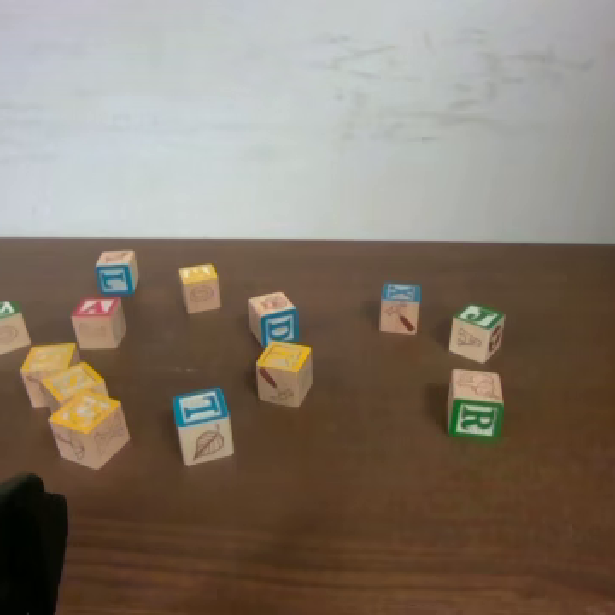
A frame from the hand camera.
Horizontally in the camera view, the space between the yellow-faced cube seen at (199, 275) and the block seen at (89, 426) lies on which side of the yellow-faced cube seen at (199, 275), left or right?
Left.
If you read the photo like a line of Hebrew text, does the block seen at (89, 426) come after or before the middle?
After.
Assuming the block seen at (89, 426) and the yellow-faced cube seen at (199, 275) were identical in real size, which would cover more pixels, the block seen at (89, 426) or the yellow-faced cube seen at (199, 275)?
The block.
